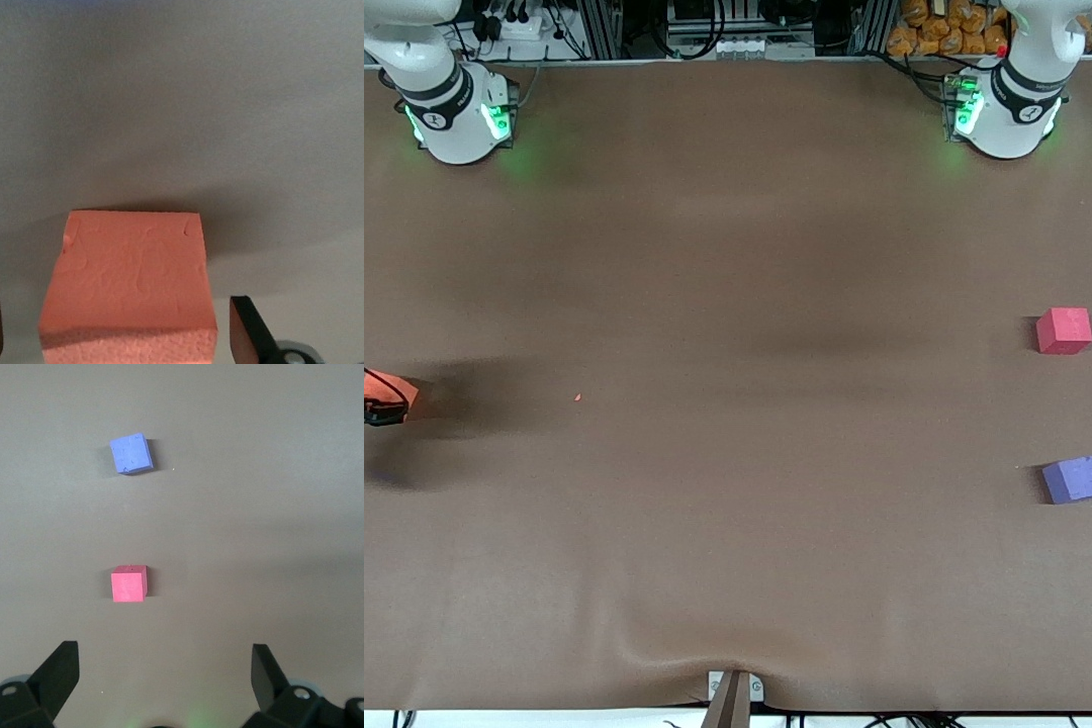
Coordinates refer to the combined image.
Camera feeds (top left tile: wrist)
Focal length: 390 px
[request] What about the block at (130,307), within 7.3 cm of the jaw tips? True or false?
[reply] True.
